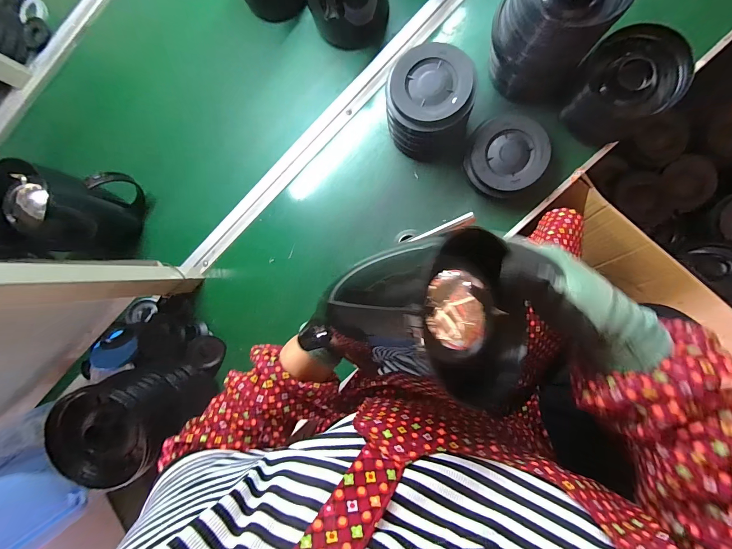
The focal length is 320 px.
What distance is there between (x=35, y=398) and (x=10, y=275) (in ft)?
1.350

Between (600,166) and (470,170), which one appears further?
(600,166)

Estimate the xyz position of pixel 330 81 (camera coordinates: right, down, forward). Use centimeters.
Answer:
(-6.5, -35.3, 58.7)

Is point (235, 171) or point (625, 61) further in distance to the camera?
point (235, 171)

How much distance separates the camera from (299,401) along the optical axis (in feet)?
1.224

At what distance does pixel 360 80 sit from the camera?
555mm

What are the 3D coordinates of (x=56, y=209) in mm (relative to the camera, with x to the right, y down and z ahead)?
(-470, -98, 488)

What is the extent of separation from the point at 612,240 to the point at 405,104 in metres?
0.412

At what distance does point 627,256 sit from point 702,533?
0.415 metres

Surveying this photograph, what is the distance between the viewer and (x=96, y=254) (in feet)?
1.963

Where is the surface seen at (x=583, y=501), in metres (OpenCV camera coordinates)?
(0.163, 0.171, 0.241)

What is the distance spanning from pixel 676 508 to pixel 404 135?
515mm

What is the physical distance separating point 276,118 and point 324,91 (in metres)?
0.104

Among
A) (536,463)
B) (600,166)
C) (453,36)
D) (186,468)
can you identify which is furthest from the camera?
(600,166)

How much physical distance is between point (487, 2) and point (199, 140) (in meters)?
0.561

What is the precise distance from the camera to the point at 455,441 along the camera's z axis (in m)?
0.276

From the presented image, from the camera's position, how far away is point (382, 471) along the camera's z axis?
0.236 m

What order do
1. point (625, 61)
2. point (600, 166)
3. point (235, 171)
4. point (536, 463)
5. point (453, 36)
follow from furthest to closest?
point (600, 166) → point (235, 171) → point (453, 36) → point (625, 61) → point (536, 463)

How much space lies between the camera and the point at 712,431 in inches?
9.14

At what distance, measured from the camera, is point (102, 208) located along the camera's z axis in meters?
0.565

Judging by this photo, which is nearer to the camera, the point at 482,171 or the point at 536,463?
the point at 536,463

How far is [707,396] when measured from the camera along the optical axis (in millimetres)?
236

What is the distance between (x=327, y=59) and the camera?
58.0cm
